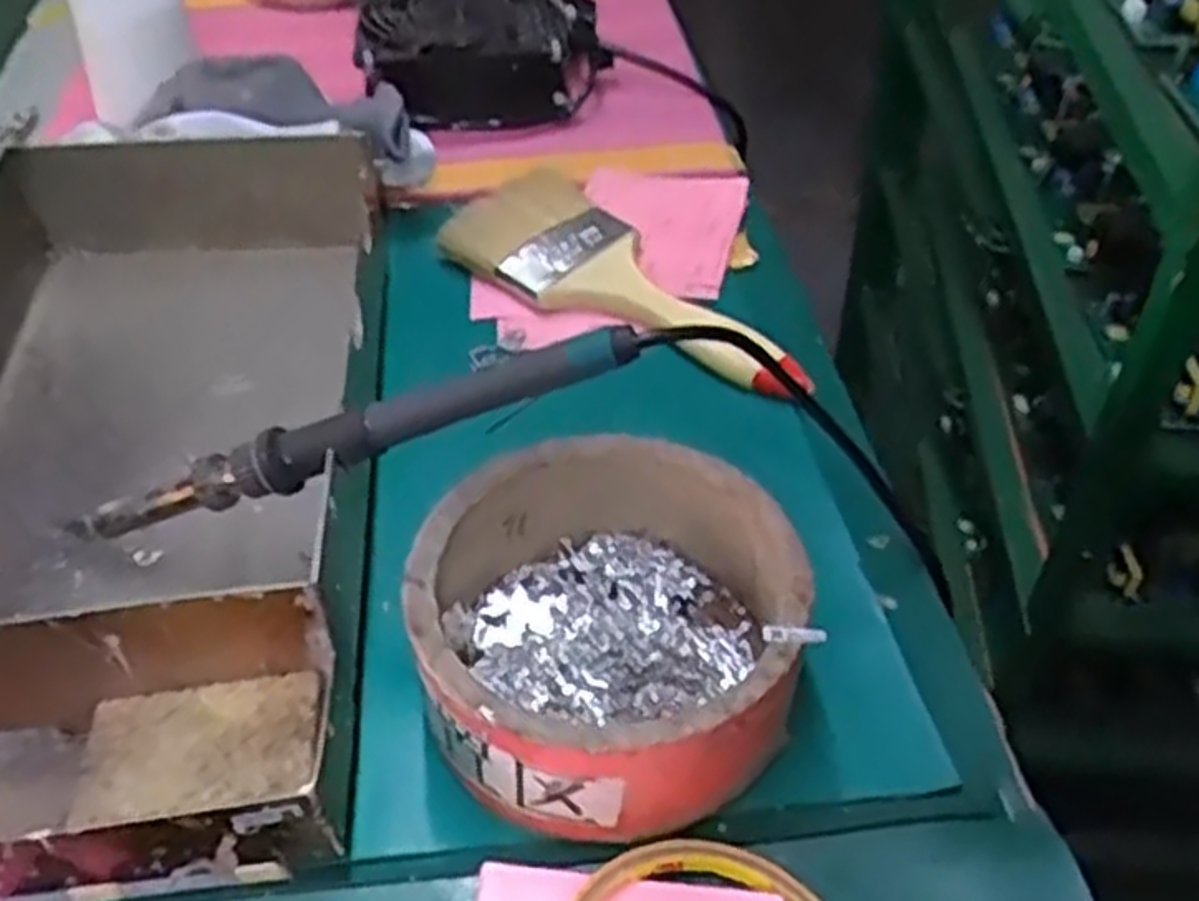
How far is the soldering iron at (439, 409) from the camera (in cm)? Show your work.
Edges: (66, 529), (719, 329)
Actual span across the line of sight ≈ 21.9 cm
Apparent span = √((719 - 66)² + (529 - 329)²) = 683 px
Focal length ≈ 1120 px
Depth = focal length · actual span / apparent span = 1120 · 21.9 / 683 = 35.9 cm
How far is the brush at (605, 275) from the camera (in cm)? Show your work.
Edges: (466, 203), (813, 389)
Actual span across the line of sight ≈ 18.1 cm
Apparent span = √((813 - 466)² + (389 - 203)²) = 394 px
Depth = focal length · actual span / apparent span = 1120 · 18.1 / 394 = 51.5 cm
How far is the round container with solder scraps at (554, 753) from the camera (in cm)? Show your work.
Edges: (402, 616), (811, 616)
Actual span across the line of sight ≈ 13.0 cm
Apparent span = 811 - 402 = 409 px
Depth = focal length · actual span / apparent span = 1120 · 13.0 / 409 = 35.6 cm
